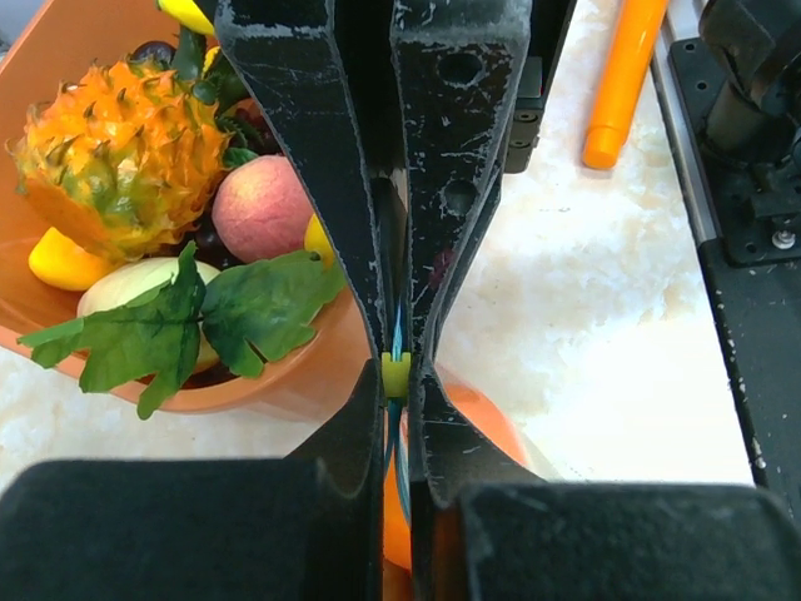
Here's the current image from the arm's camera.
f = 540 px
Is the pineapple at column 118, row 150 small enough across to fit a 20 cm opening?
1) No
2) Yes
2
Does the leafy fruit at column 265, row 297 measure less than 4.8 cm from side to side?
1) Yes
2) No
2
In the actual world, the leafy fruit at column 265, row 297 is how far from the pineapple at column 118, row 150?
1) 6.2 cm
2) 20.4 cm
3) 11.2 cm
3
the depth at the leafy fruit at column 265, row 297?
1) 23.9 cm
2) 13.1 cm
1
